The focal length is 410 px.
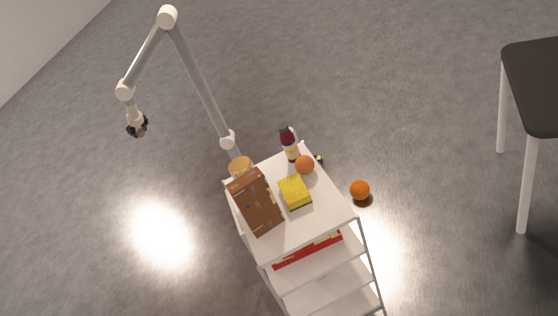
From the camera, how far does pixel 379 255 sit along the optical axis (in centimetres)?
145.8

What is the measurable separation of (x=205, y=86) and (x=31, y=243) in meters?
1.251

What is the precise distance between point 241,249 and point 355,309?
52.8 centimetres

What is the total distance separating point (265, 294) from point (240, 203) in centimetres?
63.3

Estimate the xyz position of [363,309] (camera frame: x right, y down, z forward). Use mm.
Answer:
(269, 481, 1322)

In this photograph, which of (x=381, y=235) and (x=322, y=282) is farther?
(x=381, y=235)

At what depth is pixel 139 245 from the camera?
72.73 inches

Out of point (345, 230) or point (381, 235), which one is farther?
point (381, 235)

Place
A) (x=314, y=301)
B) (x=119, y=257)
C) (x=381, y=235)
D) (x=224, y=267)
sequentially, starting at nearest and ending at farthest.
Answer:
(x=314, y=301) < (x=381, y=235) < (x=224, y=267) < (x=119, y=257)

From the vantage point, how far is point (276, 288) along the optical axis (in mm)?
1119

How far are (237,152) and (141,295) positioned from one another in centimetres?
73.0

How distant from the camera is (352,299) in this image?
1.356 metres

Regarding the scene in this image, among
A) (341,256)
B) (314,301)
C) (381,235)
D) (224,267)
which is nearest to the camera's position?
(341,256)

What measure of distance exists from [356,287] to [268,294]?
386mm

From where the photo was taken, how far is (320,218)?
1.052m

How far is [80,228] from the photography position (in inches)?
81.08

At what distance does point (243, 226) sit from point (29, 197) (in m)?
1.856

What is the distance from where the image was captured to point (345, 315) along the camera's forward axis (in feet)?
4.344

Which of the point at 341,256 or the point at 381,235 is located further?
the point at 381,235

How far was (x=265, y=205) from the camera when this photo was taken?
1018 mm

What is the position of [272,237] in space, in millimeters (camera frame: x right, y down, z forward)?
(-18, 202, 1055)

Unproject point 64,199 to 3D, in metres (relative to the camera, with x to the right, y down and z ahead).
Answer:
(-1.181, 0.226, 2.281)

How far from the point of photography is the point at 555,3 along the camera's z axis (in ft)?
7.268
